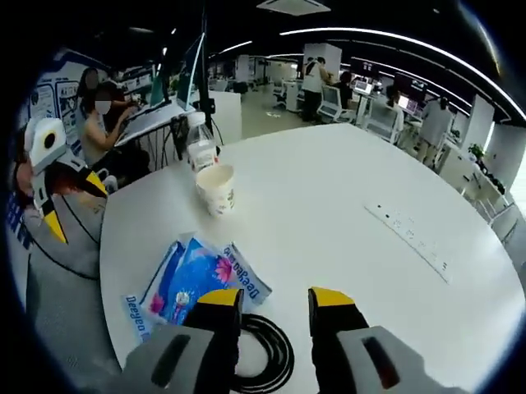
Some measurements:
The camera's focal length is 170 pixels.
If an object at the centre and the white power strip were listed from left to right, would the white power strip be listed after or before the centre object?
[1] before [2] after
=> 2
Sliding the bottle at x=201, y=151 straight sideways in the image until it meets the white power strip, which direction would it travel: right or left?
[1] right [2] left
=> 1
